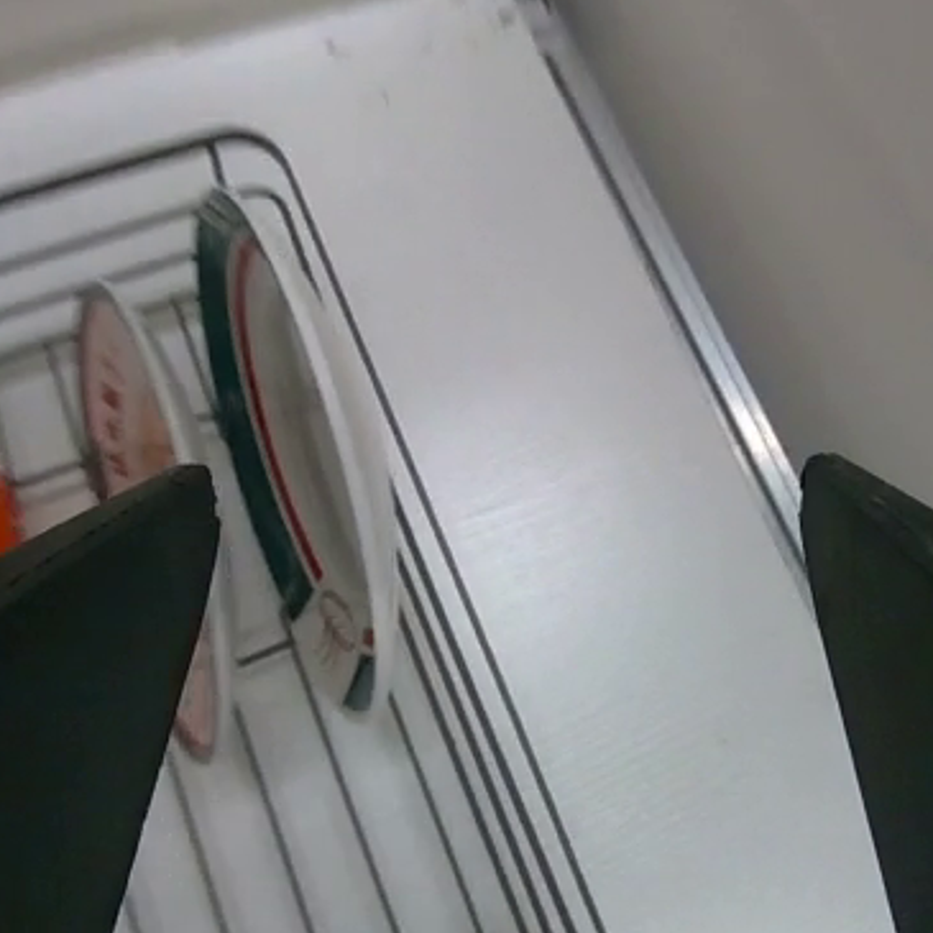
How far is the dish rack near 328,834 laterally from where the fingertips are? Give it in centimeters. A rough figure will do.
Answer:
left: 8 cm
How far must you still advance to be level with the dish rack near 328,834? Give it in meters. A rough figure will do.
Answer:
0.03 m
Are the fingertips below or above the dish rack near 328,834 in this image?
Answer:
above
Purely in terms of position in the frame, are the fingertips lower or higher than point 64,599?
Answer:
higher
